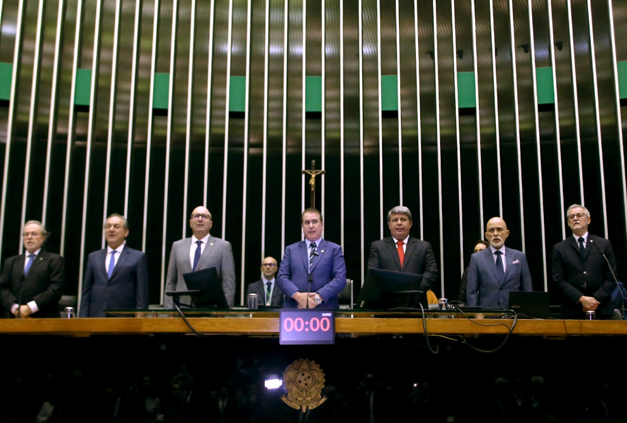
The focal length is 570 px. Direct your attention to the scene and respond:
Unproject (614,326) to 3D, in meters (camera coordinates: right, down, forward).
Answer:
(1.31, 0.50, 2.48)

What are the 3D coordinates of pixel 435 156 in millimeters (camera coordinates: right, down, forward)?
(1381, -624, 6469)

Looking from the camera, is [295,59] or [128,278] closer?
[128,278]

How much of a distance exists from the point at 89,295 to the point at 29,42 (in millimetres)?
4103

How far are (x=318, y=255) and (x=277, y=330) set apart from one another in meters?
1.18

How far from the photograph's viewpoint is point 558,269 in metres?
3.79

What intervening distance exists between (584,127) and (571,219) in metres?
3.00

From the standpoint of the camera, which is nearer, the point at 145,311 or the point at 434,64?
the point at 145,311

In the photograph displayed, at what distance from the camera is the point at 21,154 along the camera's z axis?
6242mm

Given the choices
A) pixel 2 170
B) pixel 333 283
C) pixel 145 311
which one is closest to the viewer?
pixel 145 311

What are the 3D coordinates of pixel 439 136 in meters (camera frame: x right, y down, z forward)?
(1.44, -0.85, 6.49)

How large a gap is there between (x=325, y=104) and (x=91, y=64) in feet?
8.97

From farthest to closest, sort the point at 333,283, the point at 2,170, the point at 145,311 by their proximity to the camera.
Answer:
the point at 2,170 > the point at 333,283 > the point at 145,311

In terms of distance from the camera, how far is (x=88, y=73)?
6.52 meters

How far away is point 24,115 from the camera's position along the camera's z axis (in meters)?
6.35

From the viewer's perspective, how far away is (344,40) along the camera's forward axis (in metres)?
6.78

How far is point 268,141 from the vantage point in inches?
259

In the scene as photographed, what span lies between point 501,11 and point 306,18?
7.52ft

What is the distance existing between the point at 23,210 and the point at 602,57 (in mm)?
6574

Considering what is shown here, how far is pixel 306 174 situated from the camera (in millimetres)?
6438

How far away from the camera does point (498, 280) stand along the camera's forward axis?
12.0 feet

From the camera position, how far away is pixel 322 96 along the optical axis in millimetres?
6641

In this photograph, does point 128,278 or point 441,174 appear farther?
point 441,174
